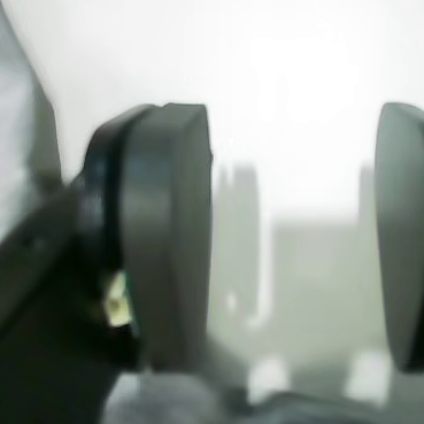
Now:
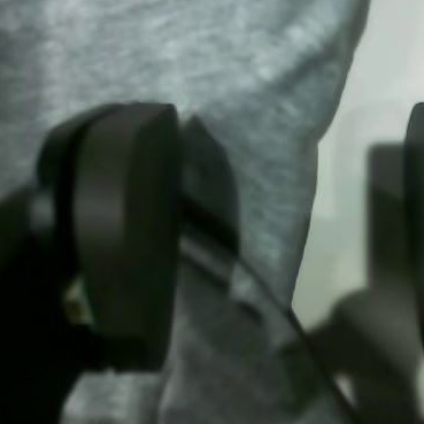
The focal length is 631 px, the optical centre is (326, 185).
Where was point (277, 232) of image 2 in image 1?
[25, 159]
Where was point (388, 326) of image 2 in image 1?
hidden
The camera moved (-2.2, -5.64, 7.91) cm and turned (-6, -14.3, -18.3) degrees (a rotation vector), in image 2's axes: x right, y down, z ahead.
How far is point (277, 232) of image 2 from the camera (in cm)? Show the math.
Match in image 1: (25, 159)
Lens distortion: small
Without the rotation = (25, 159) rotated by (6, 14.3, 18.3) degrees = (227, 34)
Shift in y = 34 - 232 = -198 px
Pixels from centre = 34 - 185 = -151 px
Depth = (focal length × move down - pixels from centre × move ahead) / shift = (631 × (-5.64) - (-151) × 7.91) / (-198) = (-3558.84 - (-1194.41)) / (-198) = -2364.43 / (-198) = 11.9 cm
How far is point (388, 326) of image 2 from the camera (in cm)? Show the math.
Match in image 1: hidden, so can't triangulate
Depth ≈ 13.1 cm
